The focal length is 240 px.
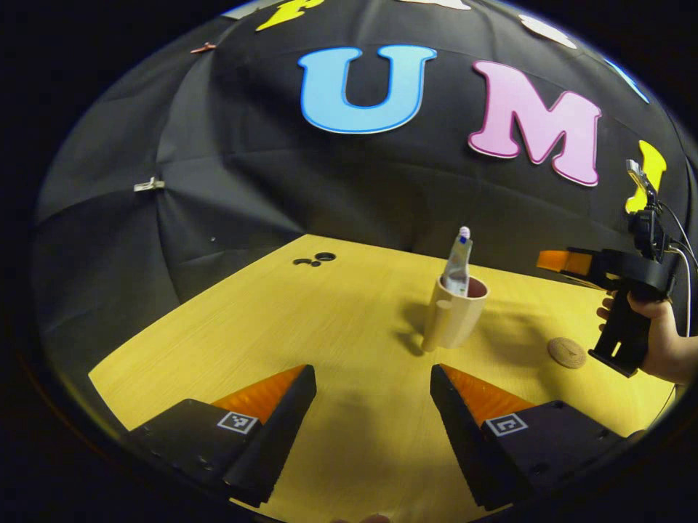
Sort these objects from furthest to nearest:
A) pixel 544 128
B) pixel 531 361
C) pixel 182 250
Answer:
pixel 182 250 → pixel 544 128 → pixel 531 361

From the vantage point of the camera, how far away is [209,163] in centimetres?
53.4

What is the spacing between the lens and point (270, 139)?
0.52 m

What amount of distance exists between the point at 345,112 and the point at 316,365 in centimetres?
55.2

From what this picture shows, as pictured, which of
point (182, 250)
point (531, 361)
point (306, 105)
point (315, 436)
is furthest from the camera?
point (182, 250)

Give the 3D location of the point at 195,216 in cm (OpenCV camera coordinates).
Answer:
(-45.2, -14.8, 56.4)

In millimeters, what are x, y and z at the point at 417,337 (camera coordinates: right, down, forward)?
(95, 123, 303)

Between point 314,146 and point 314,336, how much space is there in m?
0.49

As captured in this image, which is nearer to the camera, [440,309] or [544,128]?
[440,309]

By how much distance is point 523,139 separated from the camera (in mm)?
324

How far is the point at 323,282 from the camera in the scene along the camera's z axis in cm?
43.7

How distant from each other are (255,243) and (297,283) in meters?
0.33

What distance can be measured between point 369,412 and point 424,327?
0.571 feet

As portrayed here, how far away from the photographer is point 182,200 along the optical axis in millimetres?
520

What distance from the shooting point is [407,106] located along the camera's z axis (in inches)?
14.95

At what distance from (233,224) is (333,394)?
606 mm

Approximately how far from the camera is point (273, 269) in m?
0.47

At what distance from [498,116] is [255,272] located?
636 millimetres

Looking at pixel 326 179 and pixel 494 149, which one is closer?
pixel 494 149

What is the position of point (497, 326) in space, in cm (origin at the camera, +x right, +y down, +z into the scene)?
(24.2, 12.2, 31.3)

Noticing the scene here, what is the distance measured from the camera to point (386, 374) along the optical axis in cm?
24.2

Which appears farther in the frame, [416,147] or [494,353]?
[416,147]

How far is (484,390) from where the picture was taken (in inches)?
3.54
